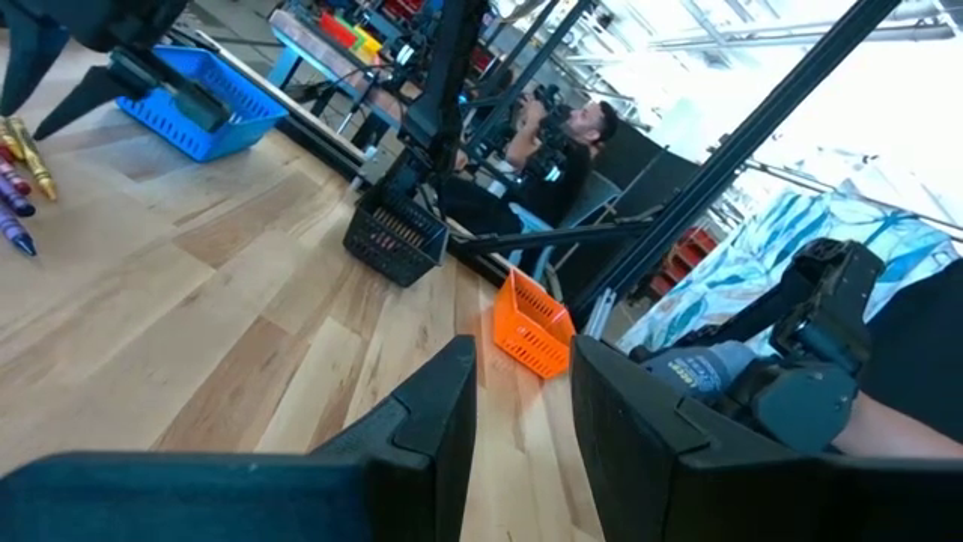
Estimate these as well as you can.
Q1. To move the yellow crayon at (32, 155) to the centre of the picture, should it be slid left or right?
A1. Right

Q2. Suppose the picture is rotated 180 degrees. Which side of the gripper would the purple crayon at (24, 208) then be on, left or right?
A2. Right

